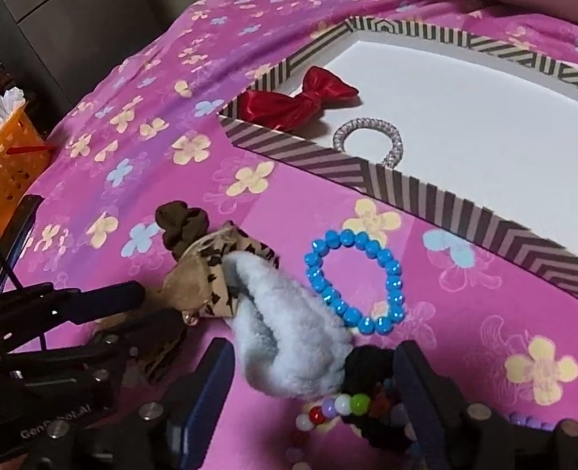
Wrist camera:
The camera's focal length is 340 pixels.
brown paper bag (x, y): can't see any brown paper bag
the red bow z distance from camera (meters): 0.266
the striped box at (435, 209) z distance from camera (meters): 0.181
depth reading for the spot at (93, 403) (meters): 0.101
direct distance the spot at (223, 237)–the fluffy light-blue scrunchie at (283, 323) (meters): 0.064
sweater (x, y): no sweater in view
